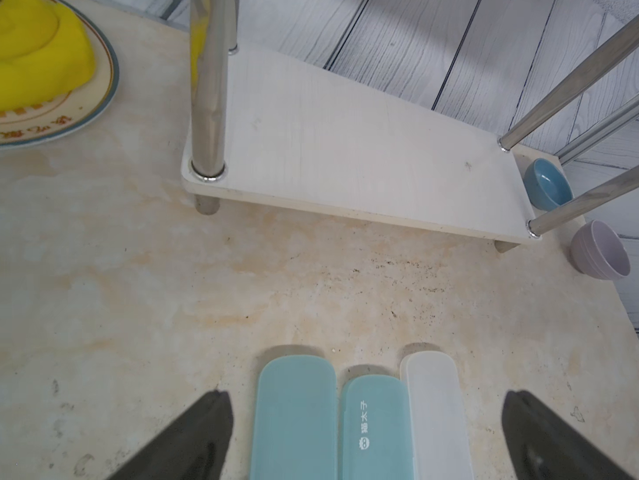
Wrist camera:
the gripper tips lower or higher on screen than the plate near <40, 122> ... lower
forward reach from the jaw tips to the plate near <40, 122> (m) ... 0.219
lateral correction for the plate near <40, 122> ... left
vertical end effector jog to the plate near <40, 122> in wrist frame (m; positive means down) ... -0.051
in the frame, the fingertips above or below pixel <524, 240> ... below
